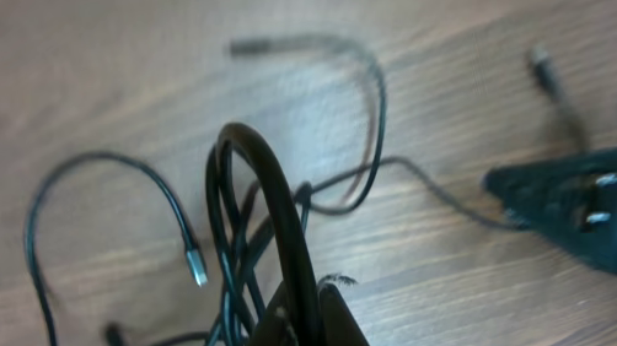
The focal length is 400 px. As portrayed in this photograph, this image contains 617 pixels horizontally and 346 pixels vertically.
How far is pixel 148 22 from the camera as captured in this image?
30.9cm

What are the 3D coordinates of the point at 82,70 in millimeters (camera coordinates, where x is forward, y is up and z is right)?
(304, 78, -172)

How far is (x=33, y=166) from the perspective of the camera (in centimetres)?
29.9

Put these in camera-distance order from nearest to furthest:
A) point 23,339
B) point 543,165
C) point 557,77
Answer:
point 543,165
point 23,339
point 557,77

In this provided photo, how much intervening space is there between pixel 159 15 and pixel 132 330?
243 mm

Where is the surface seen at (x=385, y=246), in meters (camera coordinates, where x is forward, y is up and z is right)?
(0.326, -0.059, 0.063)

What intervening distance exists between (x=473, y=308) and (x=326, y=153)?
17.9cm

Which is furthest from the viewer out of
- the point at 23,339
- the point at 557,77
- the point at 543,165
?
the point at 557,77

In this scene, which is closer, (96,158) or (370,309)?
(96,158)

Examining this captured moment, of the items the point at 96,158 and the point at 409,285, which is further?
the point at 409,285

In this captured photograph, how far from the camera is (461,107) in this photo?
0.334m

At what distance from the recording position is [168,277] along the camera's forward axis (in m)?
0.309

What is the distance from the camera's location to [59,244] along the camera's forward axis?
30.1 centimetres

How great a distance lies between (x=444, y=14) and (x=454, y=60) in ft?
0.134

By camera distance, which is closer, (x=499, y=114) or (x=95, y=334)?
(x=95, y=334)

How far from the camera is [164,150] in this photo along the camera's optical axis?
1.014ft

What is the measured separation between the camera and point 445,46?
333 mm

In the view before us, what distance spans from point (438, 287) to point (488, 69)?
191 mm

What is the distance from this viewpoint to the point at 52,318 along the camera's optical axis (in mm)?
300

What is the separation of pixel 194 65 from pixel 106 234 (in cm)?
14.6

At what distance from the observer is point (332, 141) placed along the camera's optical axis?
1.058 ft

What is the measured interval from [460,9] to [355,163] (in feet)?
0.532

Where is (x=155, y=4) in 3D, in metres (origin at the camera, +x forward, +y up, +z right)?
(0.310, 0.133, -0.120)
